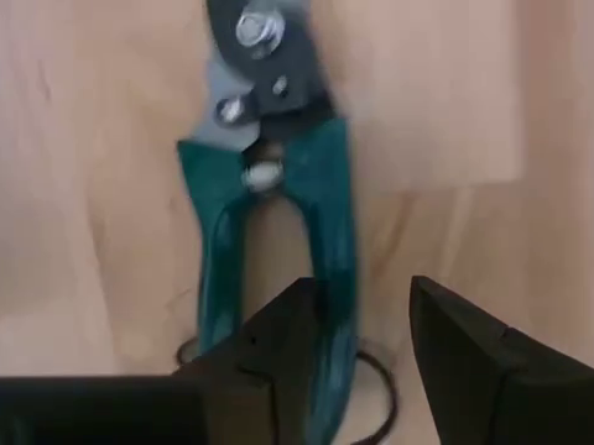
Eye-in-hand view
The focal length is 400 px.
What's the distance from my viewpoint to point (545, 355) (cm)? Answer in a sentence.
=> Looking through the camera, point (545, 355) is about 6.2 cm away.
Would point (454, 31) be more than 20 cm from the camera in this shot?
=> No.
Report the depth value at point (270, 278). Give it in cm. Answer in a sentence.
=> The range from the camera to point (270, 278) is 12.9 cm.
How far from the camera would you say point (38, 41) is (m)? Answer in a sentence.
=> The depth of point (38, 41) is 0.136 m.
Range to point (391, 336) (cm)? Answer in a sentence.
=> The distance from the camera to point (391, 336) is 12.4 cm.
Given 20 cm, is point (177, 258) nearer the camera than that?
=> Yes.
